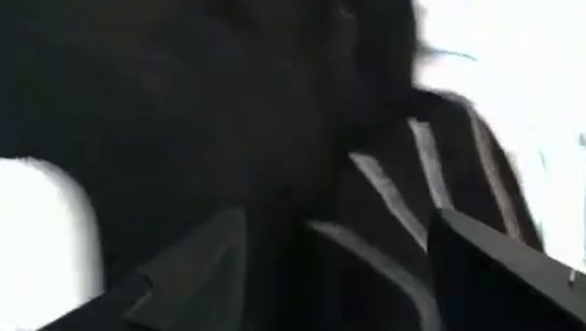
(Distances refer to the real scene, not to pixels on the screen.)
Next, the distance between the spot at pixel x=75, y=319 and the spot at pixel x=46, y=152.
approx. 16.1 centimetres
Next, the distance between the spot at pixel x=198, y=179 and the spot at pixel x=58, y=72.
approx. 7.5 centimetres
Next, the distance between the spot at pixel x=519, y=248 and the spot at pixel x=159, y=265.
approx. 5.7 centimetres
Need depth of the spot at pixel x=58, y=72 from the camera.
approx. 21.2 centimetres
